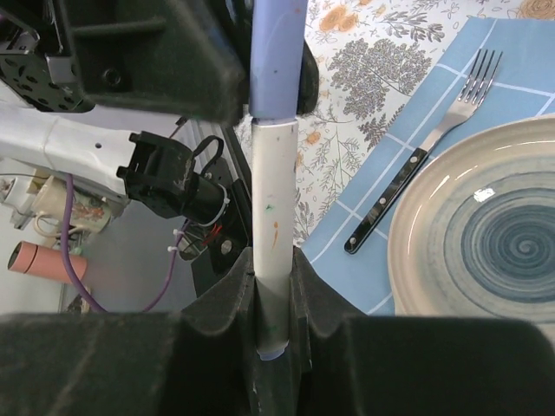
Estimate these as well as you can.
estimated depth of the spot at (431, 289) = 0.25 m.
estimated depth of the spot at (272, 362) = 0.34 m.
estimated depth of the striped plate at (486, 234) = 0.25 m.
estimated depth of the spot at (505, 122) = 0.28 m.
estimated depth of the dark-handled fork at (416, 160) = 0.30 m.
estimated depth of the white pen at (274, 191) = 0.10 m.
